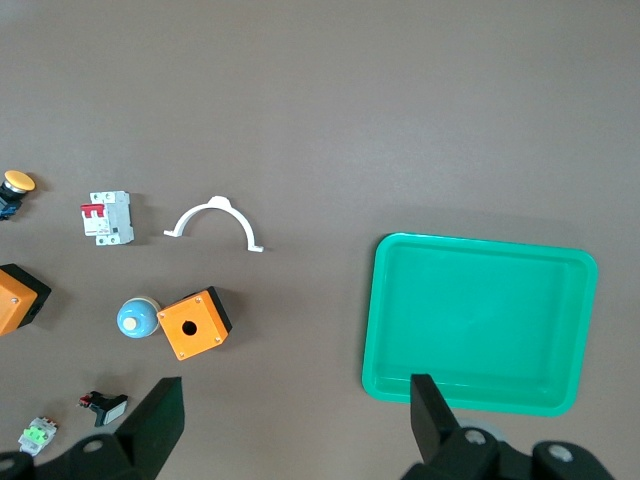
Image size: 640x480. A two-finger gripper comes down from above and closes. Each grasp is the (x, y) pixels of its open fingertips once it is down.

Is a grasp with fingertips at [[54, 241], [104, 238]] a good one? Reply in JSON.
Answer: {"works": false, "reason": "finger_hits_object"}

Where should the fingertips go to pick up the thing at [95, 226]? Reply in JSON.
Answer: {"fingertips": [[81, 223], [136, 221]]}

